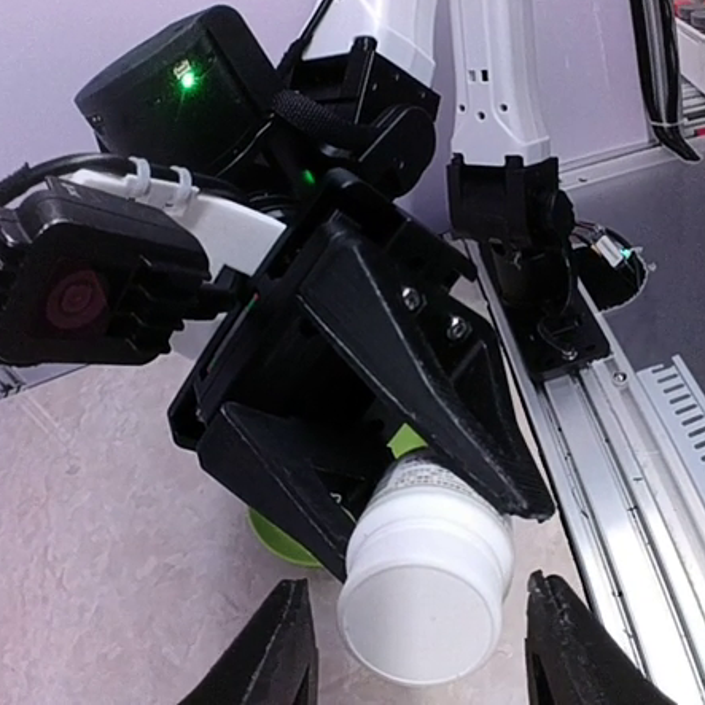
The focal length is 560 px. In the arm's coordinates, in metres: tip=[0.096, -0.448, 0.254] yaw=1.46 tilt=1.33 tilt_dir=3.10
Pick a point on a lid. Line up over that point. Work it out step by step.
Lid: at (419, 626)
Spot straight below the gripper: (419, 601)
Offset right in the picture ~ 0.002 m
Offset up in the picture ~ -0.008 m
Picture right, in the arm's axes = (cos(yaw), sin(yaw)) = (cos(1.46), sin(1.46)) = (0.111, 0.994)
Picture up, in the arm's axes = (-sin(yaw), cos(yaw)) = (-0.994, 0.111)
Move = offset right * picture right + offset up * picture up = 0.002 * (0.111, 0.994) + (-0.008) * (-0.994, 0.111) = (0.008, 0.001) m
Target = tip + move = (0.096, -0.448) + (0.008, 0.001) = (0.104, -0.447) m
Length of the move = sqrt(0.008**2 + 0.001**2) = 0.008 m
Already lined up (within 0.02 m)? 0.008 < 0.02, so yes
